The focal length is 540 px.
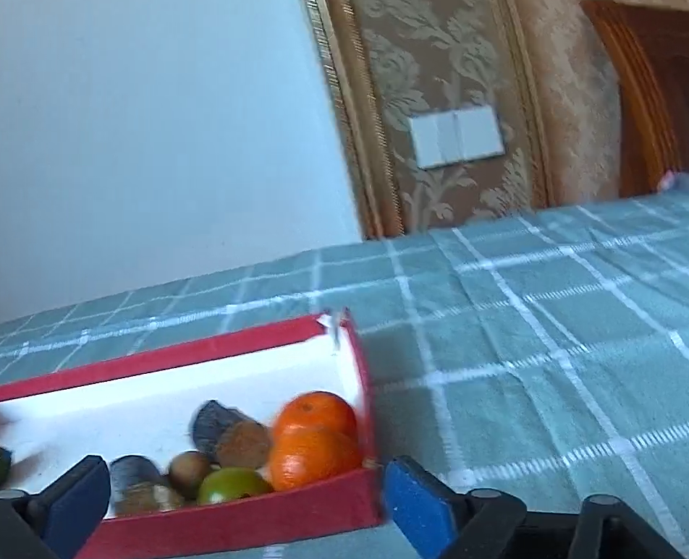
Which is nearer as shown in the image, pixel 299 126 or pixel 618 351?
pixel 618 351

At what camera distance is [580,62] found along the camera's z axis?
1.040 meters

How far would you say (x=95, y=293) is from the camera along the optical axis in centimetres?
89.8

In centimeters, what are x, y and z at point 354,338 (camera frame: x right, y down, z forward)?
(0.6, 3.8, 34.7)

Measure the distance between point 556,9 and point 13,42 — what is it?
42.15 inches

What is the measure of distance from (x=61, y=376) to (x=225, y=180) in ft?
1.917

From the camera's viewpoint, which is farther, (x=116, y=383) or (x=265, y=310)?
(x=265, y=310)

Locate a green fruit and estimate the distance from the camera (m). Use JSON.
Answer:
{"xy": [233, 484], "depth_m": 0.229}

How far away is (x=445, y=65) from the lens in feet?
2.975

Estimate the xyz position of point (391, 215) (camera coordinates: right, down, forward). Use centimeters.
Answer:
(8.1, -11.1, 92.8)

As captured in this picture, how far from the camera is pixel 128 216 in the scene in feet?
2.909

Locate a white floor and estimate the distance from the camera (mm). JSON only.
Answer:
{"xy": [98, 422], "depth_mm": 360}

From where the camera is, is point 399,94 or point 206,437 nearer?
point 206,437

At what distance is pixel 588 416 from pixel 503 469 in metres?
0.065

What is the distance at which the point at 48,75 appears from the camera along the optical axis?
0.799 meters

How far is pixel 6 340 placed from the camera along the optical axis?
632 mm

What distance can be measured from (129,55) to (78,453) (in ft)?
2.432

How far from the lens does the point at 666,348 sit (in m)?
0.323

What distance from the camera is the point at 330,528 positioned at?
0.226 meters
